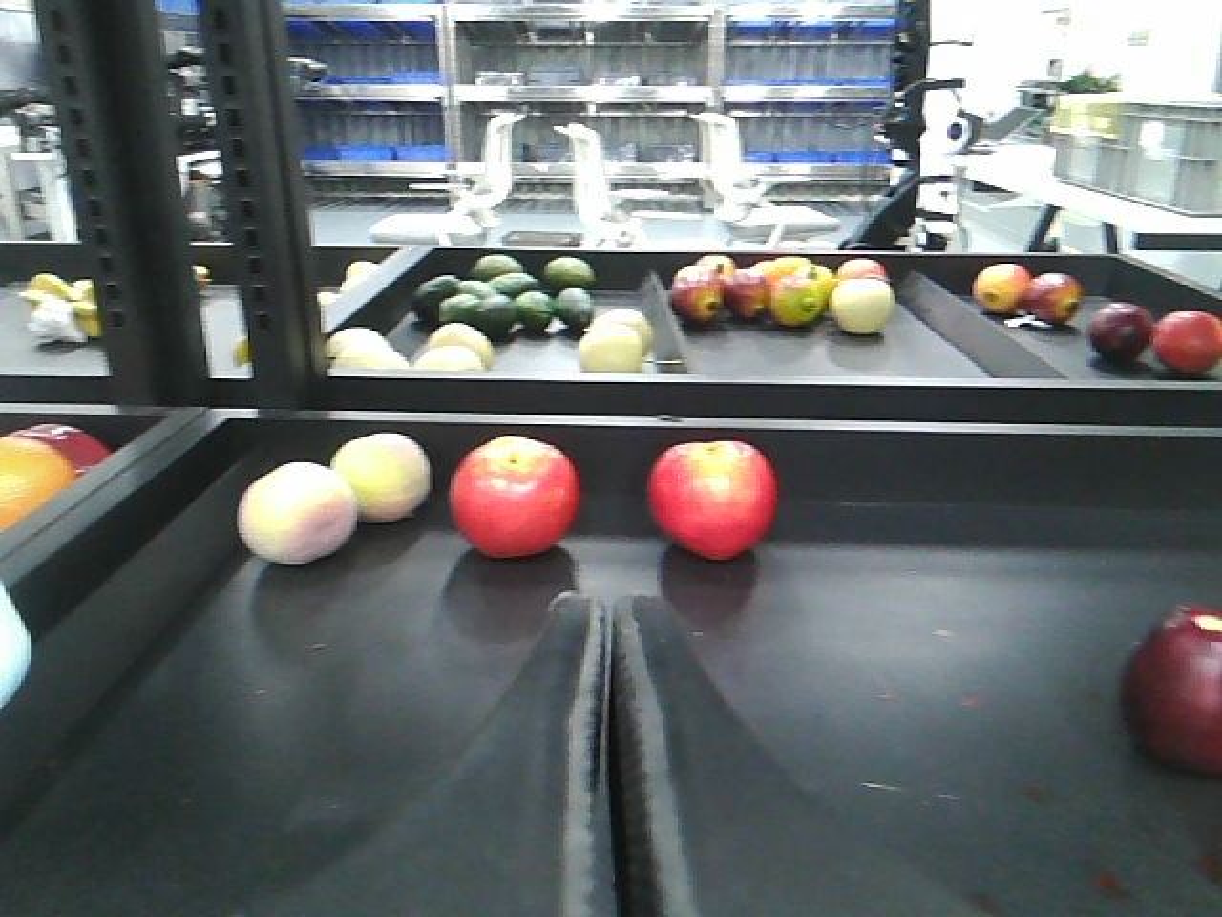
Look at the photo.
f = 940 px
Q1. Suppose a depth sensor read the yellow fruit near [384, 467] as exactly as far away as the bright red apple near [1173, 673], and the reading for the bright red apple near [1173, 673] was accurate. Was the reading for the yellow fruit near [384, 467] too high or too low?
A1. Too low.

Q2. If the robot exchanged the positions of the bright red apple near [1173, 673] and the yellow fruit near [384, 467], would the bright red apple near [1173, 673] appear on the left or right of the yellow fruit near [384, 467]?
A2. Left.

Q3. Seen from in front of a backlit sign showing this photo, does the yellow fruit near [384, 467] appear to the left or right of the bright red apple near [1173, 673]?
A3. Left.

Q4. In a Cartesian frame with y pointing up over the image, would subtracting the y of the yellow fruit near [384, 467] from the y of the dark apple near [1121, 325] give a positive or negative number?
A4. Positive.

